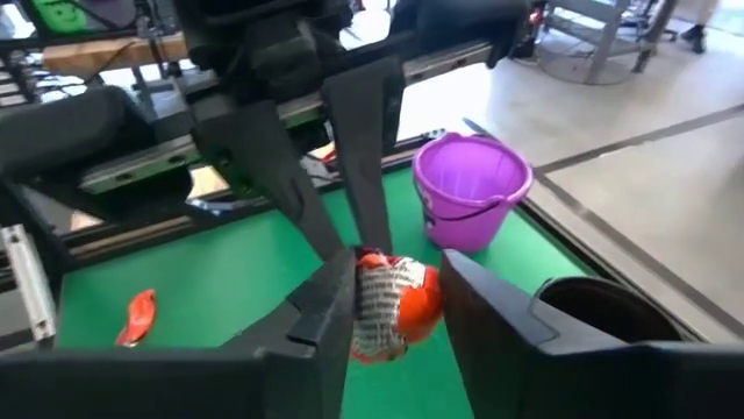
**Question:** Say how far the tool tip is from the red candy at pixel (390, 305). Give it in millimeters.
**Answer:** 12 mm

